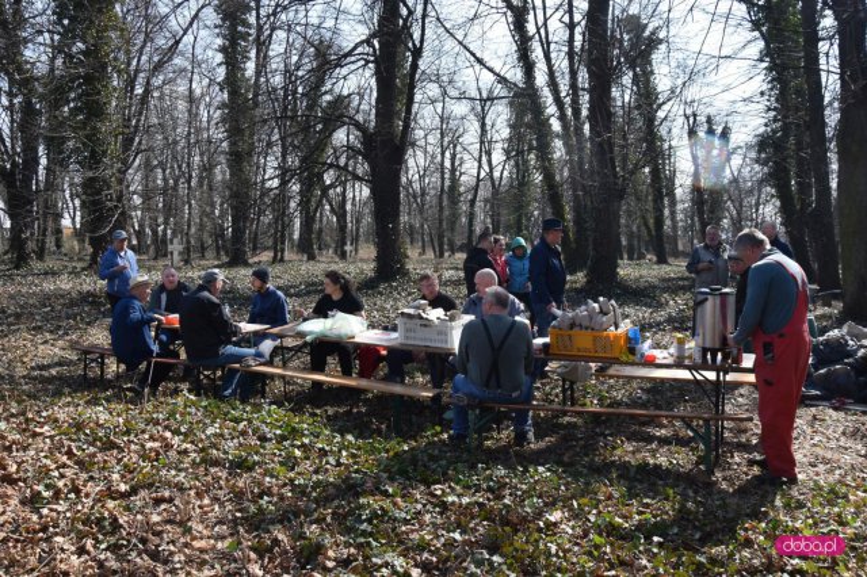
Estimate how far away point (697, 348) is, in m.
5.949
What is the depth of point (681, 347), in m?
6.098
